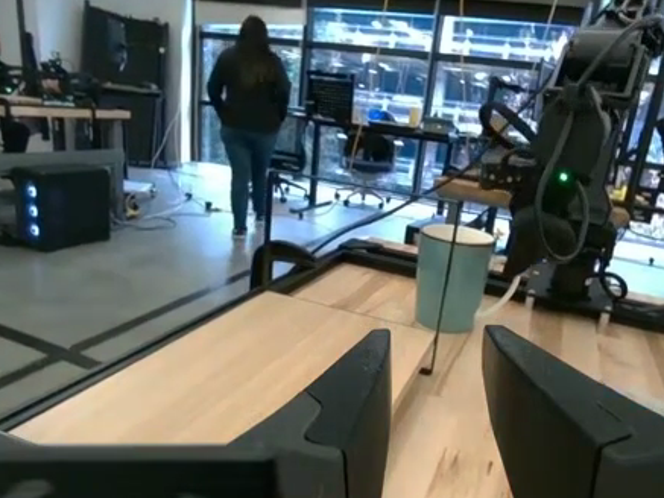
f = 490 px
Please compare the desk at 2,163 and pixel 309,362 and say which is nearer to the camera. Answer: Should be pixel 309,362.
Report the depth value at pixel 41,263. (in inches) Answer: It's about 111.8 inches away.
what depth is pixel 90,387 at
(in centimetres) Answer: Estimated at 36.7 centimetres.
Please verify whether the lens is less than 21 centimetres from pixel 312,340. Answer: No
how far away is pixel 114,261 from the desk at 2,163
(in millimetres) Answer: About 801 millimetres, straight-line.
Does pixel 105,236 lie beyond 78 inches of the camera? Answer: Yes
